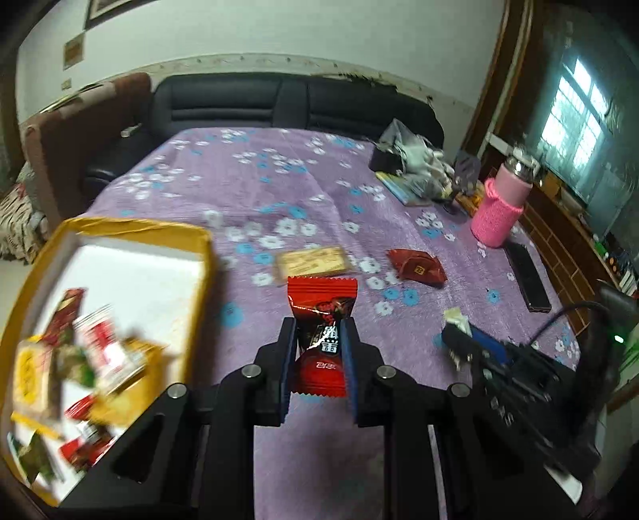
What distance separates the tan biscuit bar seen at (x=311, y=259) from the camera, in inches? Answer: 10.5 inches.
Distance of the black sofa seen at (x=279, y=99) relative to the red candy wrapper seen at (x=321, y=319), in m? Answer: 1.351 metres.
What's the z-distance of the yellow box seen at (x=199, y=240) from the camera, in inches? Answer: 8.5 inches.
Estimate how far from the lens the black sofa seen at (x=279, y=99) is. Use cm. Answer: 110.0 centimetres.
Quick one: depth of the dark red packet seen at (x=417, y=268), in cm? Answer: 27.2 centimetres.
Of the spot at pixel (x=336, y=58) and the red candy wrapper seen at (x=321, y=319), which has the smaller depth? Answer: The red candy wrapper seen at (x=321, y=319).
